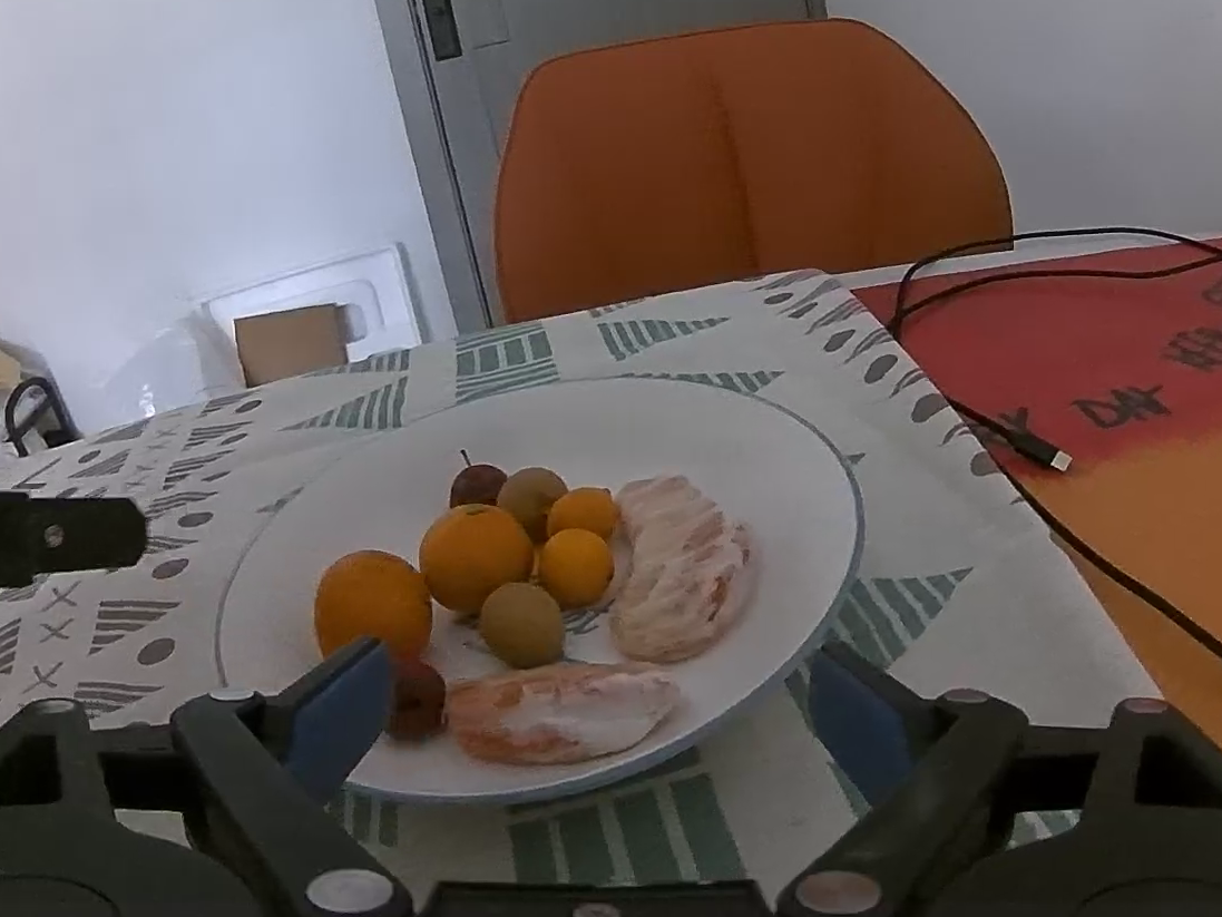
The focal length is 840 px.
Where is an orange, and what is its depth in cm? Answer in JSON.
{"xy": [476, 549], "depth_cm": 27.0}
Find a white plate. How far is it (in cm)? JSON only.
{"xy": [773, 474], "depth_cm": 28.0}
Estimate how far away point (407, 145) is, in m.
1.59
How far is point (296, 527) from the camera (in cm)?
29.8
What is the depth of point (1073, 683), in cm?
20.0
